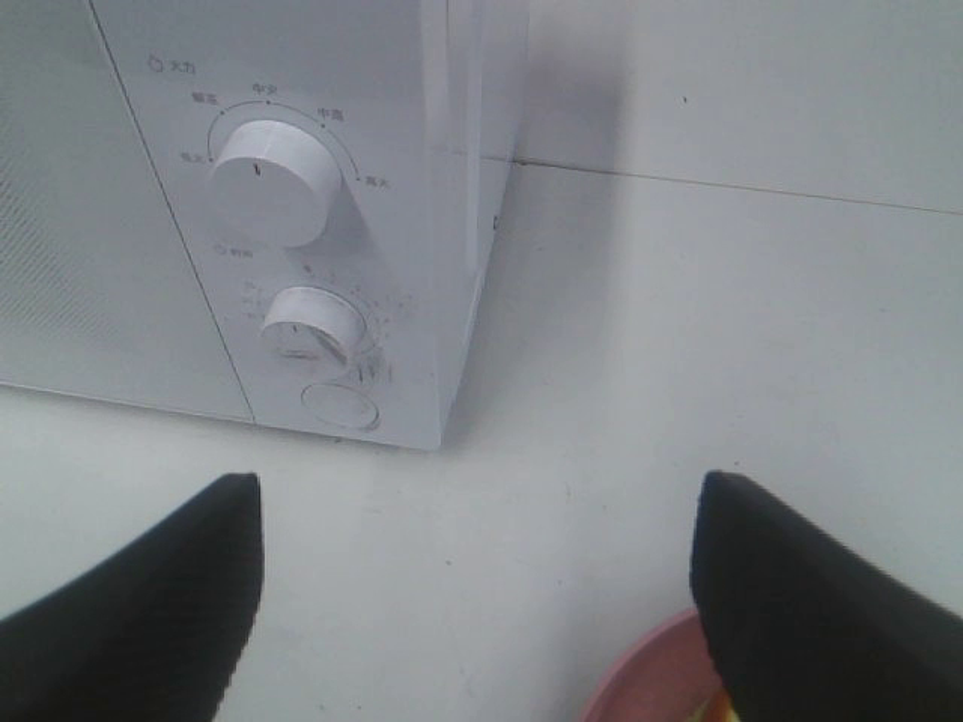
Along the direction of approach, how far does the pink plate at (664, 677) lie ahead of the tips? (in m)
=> 0.130 metres.
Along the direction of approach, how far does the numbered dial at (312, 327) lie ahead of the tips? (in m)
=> 0.159 metres.
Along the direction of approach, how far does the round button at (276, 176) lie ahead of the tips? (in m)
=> 0.125 metres.
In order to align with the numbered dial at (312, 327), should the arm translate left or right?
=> Left.
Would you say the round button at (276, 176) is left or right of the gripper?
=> Left.
